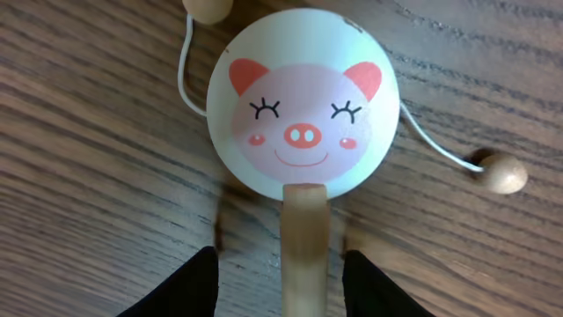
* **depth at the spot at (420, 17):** 7.8 centimetres
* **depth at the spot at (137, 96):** 8.6 centimetres
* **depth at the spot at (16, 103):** 8.8 centimetres
